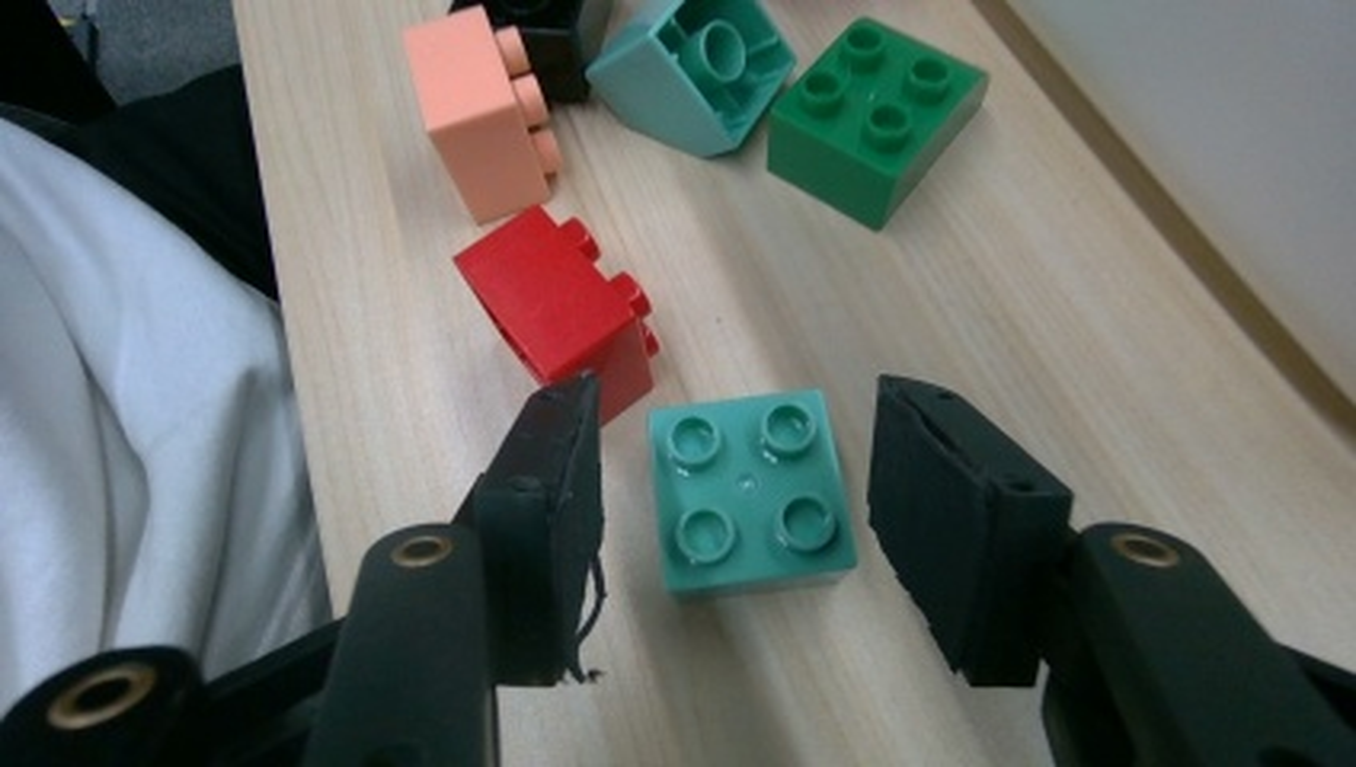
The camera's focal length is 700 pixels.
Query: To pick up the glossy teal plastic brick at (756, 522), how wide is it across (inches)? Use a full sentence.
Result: From the image, the width of the glossy teal plastic brick at (756, 522) is estimated at 1.2 in.
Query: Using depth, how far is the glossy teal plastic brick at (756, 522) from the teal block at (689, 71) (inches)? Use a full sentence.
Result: The teal block at (689, 71) lies at a distance from the glossy teal plastic brick at (756, 522) of about 4.1 in.
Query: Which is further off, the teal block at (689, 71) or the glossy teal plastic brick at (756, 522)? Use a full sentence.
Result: Between the teal block at (689, 71) and the glossy teal plastic brick at (756, 522), the object deeper in the scene is the teal block.
